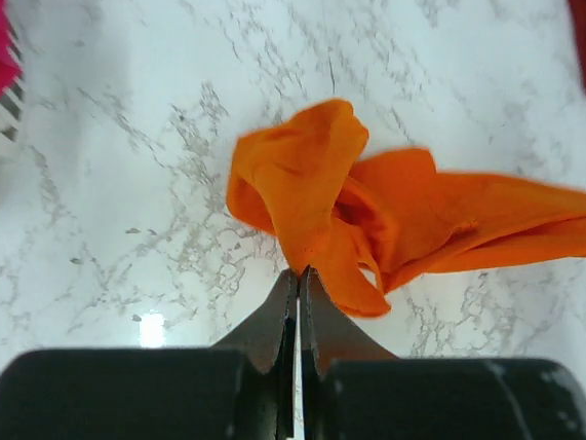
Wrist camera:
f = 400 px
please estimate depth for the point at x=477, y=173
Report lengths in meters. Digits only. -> 0.474
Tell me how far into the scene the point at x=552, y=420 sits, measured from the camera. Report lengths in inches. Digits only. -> 1.2
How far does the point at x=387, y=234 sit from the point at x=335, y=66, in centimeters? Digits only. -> 22.8
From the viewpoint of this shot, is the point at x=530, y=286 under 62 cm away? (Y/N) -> Y
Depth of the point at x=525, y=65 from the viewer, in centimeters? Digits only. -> 54.7
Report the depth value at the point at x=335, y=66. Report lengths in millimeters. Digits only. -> 506
